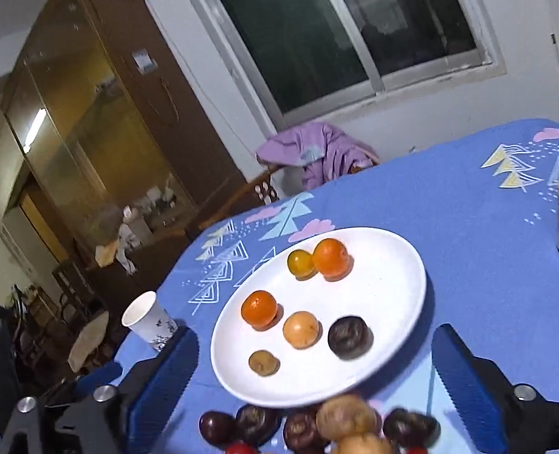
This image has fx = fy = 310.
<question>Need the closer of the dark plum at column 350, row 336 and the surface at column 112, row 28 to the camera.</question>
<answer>From the camera's viewpoint, the closer of the dark plum at column 350, row 336 and the surface at column 112, row 28 is the dark plum at column 350, row 336.</answer>
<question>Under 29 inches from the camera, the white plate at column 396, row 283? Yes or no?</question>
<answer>Yes</answer>
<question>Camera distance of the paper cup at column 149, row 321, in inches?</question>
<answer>The paper cup at column 149, row 321 sits 16.5 inches from the camera.</answer>
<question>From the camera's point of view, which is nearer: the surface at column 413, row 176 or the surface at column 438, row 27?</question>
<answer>Of the surface at column 413, row 176 and the surface at column 438, row 27, the one in front from the camera's view is the surface at column 413, row 176.</answer>
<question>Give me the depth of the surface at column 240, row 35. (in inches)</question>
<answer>The camera's distance to the surface at column 240, row 35 comes out to 54.7 inches.</answer>
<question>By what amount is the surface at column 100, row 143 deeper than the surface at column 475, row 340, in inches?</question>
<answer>The distance from the camera to the surface at column 100, row 143 minus the distance to the surface at column 475, row 340 comes out to 46.7 inches.</answer>
